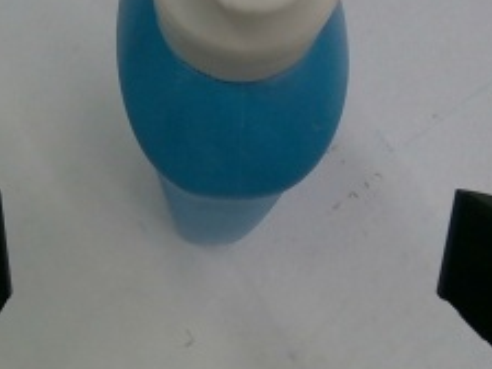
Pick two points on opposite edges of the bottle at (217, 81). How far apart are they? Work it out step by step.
Actual size ≈ 4.8 cm
Opposite edges: (121, 81), (345, 81)
Size in the image = 345 - 121 = 224 px
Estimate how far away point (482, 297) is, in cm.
8.8
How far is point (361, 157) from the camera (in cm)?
26.5
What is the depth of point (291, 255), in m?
0.256
